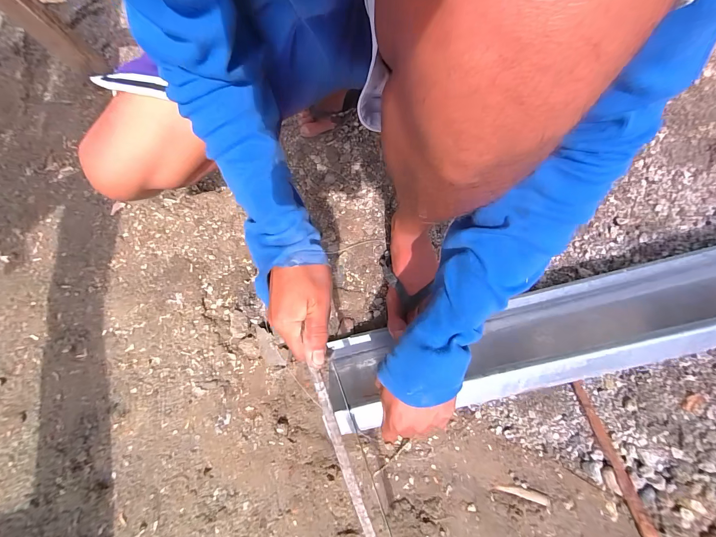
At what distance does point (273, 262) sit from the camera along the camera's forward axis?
1.006ft

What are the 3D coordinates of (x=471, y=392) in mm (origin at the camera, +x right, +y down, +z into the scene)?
(142, 156, 378)

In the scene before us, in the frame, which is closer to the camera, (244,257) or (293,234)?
(293,234)

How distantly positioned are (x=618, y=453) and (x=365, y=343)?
1.352ft

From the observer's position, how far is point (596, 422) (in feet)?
1.505

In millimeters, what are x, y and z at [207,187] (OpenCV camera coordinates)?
(-363, -194, 724)

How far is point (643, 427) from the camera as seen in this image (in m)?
0.446

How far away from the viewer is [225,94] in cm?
29.5

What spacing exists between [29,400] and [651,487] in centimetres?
97.2

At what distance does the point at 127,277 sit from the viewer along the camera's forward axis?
576mm

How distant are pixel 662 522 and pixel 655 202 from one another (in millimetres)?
551

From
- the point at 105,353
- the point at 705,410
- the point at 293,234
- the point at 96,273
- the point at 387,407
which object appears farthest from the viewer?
the point at 96,273

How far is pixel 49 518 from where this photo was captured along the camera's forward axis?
1.445 feet

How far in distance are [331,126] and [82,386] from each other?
0.697 metres

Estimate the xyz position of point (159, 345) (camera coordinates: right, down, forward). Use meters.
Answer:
(-0.353, 0.137, 0.535)

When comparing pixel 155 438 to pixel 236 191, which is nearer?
pixel 236 191

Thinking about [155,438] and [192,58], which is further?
[155,438]

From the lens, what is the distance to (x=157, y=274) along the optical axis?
0.582 metres

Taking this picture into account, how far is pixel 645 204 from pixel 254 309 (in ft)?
2.621

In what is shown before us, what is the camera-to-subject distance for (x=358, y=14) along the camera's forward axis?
0.240 metres

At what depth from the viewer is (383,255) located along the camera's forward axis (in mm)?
571

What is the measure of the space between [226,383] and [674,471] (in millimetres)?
695

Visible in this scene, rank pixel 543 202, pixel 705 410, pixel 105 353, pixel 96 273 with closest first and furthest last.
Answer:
pixel 543 202
pixel 705 410
pixel 105 353
pixel 96 273
